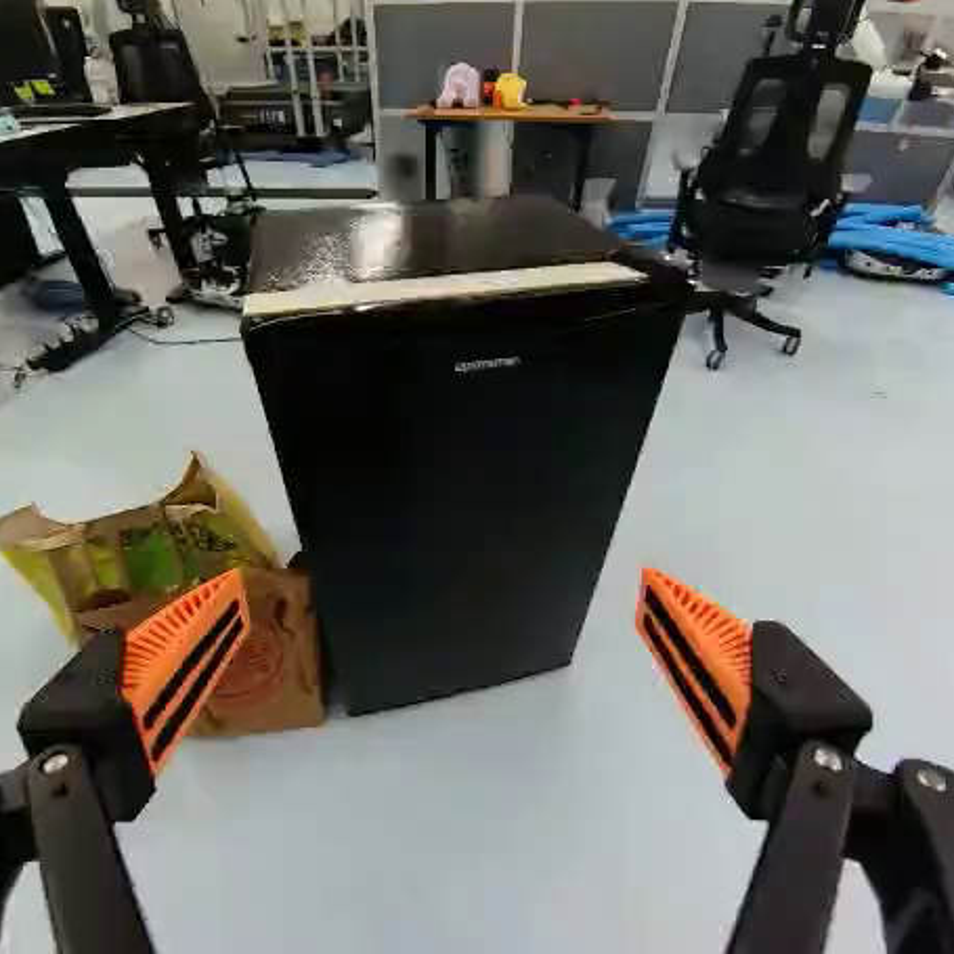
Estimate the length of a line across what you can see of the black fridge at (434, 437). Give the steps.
Physical size: about 44.2 cm
Opposite edges: (282, 471), (660, 387)
Apparent size = sqrt((660 - 282)^2 + (471 - 387)^2) = 387 px
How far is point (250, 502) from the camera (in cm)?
139.5
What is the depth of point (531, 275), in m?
0.529
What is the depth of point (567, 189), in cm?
301.9
